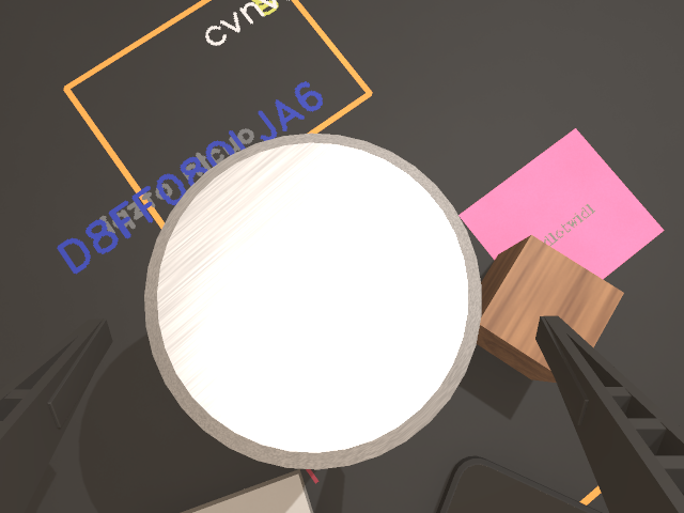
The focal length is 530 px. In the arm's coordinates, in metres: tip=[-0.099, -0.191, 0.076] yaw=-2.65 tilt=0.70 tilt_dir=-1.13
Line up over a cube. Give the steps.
Cube: at (533, 294)
Where the gripper would land, going straight down: (322, 328)
Gap right in the image ≈ 0.074 m
Gap up in the image ≈ 0.015 m
Image right, in the arm's axes = (cos(yaw), sin(yaw)) = (cos(-2.65), sin(-2.65)) = (-0.882, -0.472)
Image up, in the arm's axes = (-sin(yaw), cos(yaw)) = (0.472, -0.882)
Move = gap right · image right + gap up · image up = 0.074 · (-0.882, -0.472) + 0.015 · (0.472, -0.882) = (-0.058, -0.048) m
Target = tip + move = (-0.099, -0.191) + (-0.058, -0.048) = (-0.157, -0.239) m
Length of the move = √((-0.058)² + (-0.048)²) = 0.075 m
Lined up already (within 0.02 m)? 0.075 ≥ 0.02, so no
